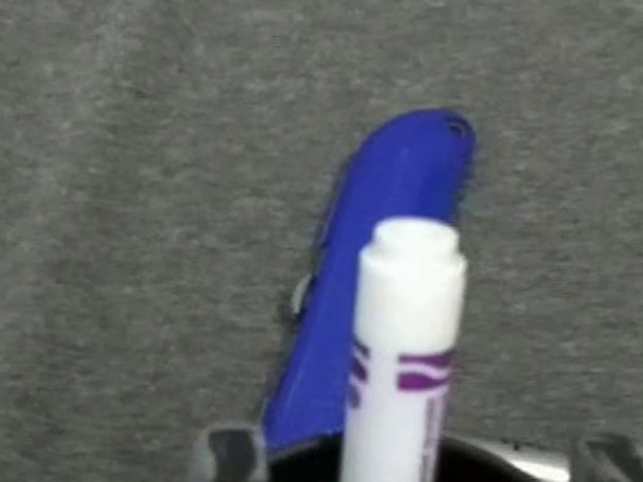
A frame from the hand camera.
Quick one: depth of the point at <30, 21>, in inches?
14 inches

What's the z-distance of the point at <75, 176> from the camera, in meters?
0.33 meters

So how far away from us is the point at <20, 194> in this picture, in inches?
13 inches

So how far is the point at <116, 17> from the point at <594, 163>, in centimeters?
15 centimeters

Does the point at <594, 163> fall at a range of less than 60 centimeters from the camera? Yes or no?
yes

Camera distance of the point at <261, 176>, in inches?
13 inches

